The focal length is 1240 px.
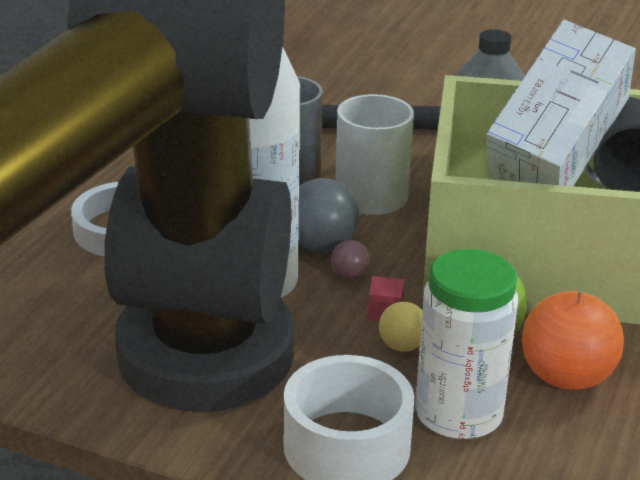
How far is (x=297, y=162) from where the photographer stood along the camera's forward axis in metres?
1.012

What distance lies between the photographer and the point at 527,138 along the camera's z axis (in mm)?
984

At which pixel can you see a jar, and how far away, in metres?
(466, 343), 0.859 metres

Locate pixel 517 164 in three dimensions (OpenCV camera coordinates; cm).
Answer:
(16.0, -6.1, 100.4)

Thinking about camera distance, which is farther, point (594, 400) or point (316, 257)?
point (316, 257)

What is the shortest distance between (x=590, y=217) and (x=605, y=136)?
95 mm

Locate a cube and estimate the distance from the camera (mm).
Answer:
(383, 295), 1020 mm

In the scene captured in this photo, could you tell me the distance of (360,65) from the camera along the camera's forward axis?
1.457m

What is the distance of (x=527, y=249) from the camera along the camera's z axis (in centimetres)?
101.4

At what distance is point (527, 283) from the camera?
1.032m

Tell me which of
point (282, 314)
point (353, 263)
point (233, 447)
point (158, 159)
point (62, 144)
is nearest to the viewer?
point (62, 144)

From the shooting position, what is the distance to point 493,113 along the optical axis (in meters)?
1.161

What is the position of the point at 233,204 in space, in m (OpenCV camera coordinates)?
(-0.061, -0.025, 0.869)

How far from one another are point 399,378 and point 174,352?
0.173 metres

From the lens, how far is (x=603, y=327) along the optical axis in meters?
0.927

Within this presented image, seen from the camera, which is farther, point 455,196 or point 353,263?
point 353,263

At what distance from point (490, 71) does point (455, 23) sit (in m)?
0.406

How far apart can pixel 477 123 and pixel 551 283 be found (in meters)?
0.207

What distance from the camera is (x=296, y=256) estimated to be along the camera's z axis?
1062 millimetres
